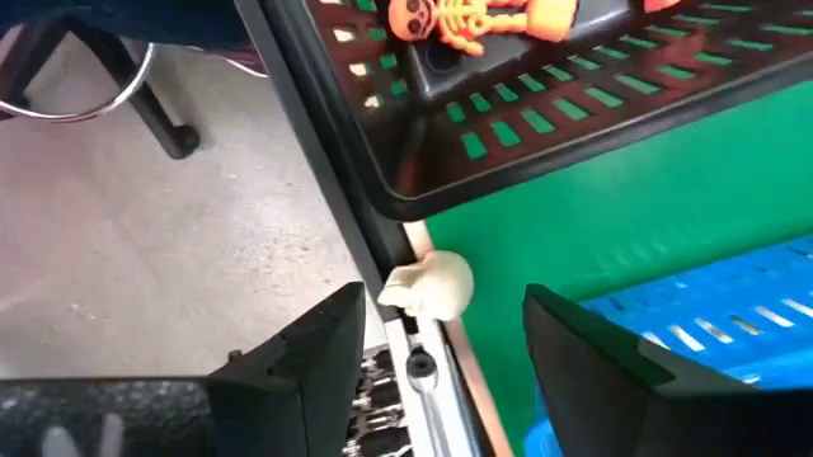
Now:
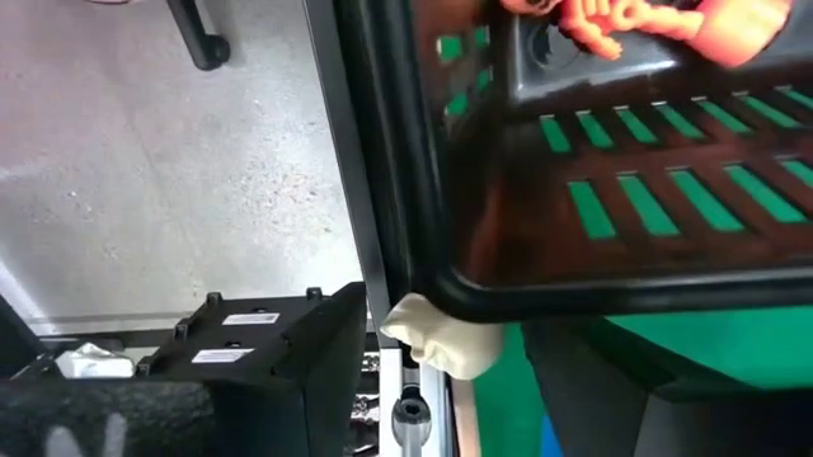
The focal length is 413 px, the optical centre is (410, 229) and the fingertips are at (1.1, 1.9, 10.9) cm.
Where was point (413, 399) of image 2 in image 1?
[419, 355]
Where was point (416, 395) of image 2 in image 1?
[421, 351]
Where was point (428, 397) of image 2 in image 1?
[431, 351]
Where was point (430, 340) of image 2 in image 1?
[414, 292]
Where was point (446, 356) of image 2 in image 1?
[432, 308]
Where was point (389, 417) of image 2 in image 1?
[404, 374]
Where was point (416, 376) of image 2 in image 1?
[418, 339]
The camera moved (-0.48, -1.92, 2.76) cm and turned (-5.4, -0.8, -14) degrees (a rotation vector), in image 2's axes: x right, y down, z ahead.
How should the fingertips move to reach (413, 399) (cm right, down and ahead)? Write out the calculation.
In image 1: (419, 355)
Lens distortion: small
Corrected for the turn = (419, 355) rotated by (5.4, 0.8, 14) degrees = (399, 313)
Parallax in y = 313 − 399 = -86 px
Pixels from centre = 313 − 229 = 84 px
Depth = (focal length × move down − pixels from centre × move ahead) ÷ parallax = (413 × (-1.92) − 84 × 2.76) ÷ (-86) = (-792.96 − 231.84) ÷ (-86) = -1024.8 ÷ (-86) = 11.9 cm
Right of the camera = (x − centre x) × depth ÷ focal length = (413 − 410) × 11.9 ÷ 413 = 0.1 cm
Down from the camera = (y − centre y) × depth ÷ focal length = (399 − 229) × 11.9 ÷ 413 = 4.9 cm
Offset = (right, down, depth) − fingertips = (0.1, 4.9, 11.9) − (1.1, 1.9, 10.9) = (-1.0, 3.0, 1.0) cm
Between the fingers? no
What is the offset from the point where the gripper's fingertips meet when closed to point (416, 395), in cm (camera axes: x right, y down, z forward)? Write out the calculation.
In image 1: (421, 351)
Lens distortion: small
Corrected for the turn = (421, 351) rotated by (5.4, 0.8, 14) degrees = (402, 310)
Parallax in y = 310 − 395 = -85 px
Pixels from centre = 310 − 229 = 81 px
Depth = (focal length × move down − pixels from centre × move ahead) ÷ parallax = (413 × (-1.92) − 81 × 2.76) ÷ (-85) = (-792.96 − 223.56) ÷ (-85) = -1016.52 ÷ (-85) = 12.0 cm
Right of the camera = (x − centre x) × depth ÷ focal length = (416 − 410) × 12.0 ÷ 413 = 0.2 cm
Down from the camera = (y − centre y) × depth ÷ focal length = (395 − 229) × 12.0 ÷ 413 = 4.8 cm
Offset = (right, down, depth) − fingertips = (0.2, 4.8, 12.0) − (1.1, 1.9, 10.9) = (-0.9, 2.9, 1.1) cm
Between the fingers? no
